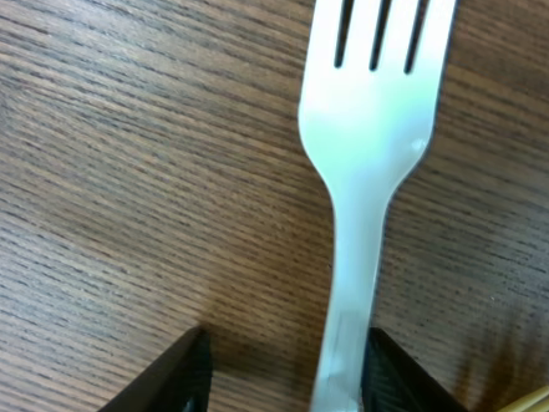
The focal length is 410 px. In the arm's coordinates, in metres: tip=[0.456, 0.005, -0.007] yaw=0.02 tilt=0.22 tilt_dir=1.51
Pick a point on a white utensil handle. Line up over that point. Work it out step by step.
White utensil handle: at (359, 215)
Spot straight below the gripper: (285, 338)
Offset right in the picture ≈ 0.017 m
Offset up in the picture ≈ 0.031 m
Picture right, in the arm's axes = (cos(yaw), sin(yaw)) = (cos(0.02), sin(0.02)) = (1.000, 0.020)
Picture up, in the arm's axes = (-sin(yaw), cos(yaw)) = (-0.020, 1.000)
Move = offset right × picture right + offset up × picture up = 0.017 × (1.000, 0.020) + 0.031 × (-0.020, 1.000) = (0.016, 0.031) m
Target = tip + move = (0.456, 0.005) + (0.016, 0.031) = (0.472, 0.036) m
Distance to move = √(0.016² + 0.031²) = 0.035 m
Lined up before the move (within 0.02 m)? 0.035 ≥ 0.02, so no
